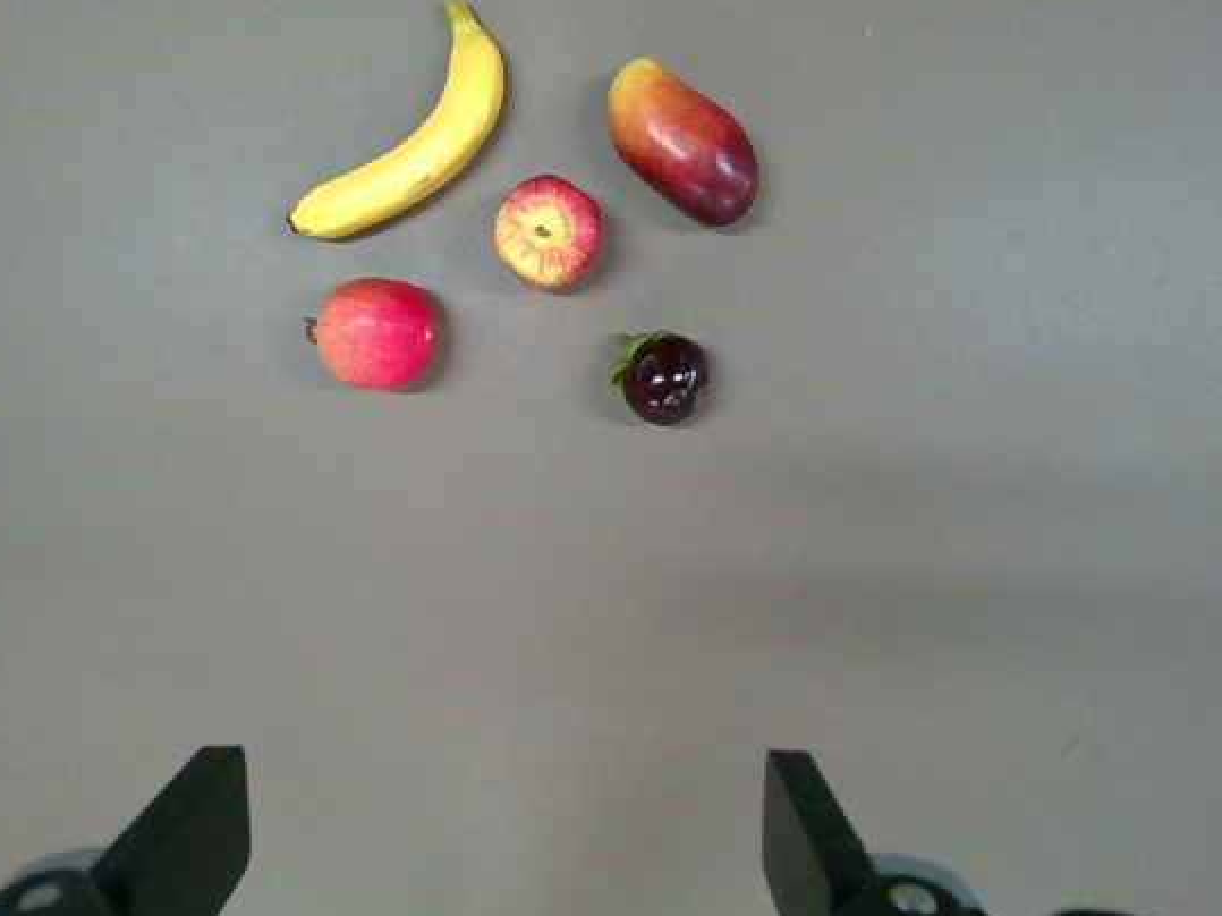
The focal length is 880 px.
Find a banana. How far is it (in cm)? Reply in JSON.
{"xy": [416, 134], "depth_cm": 58.5}
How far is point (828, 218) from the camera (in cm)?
60.5
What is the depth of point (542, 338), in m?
0.630
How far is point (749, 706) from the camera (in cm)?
65.8
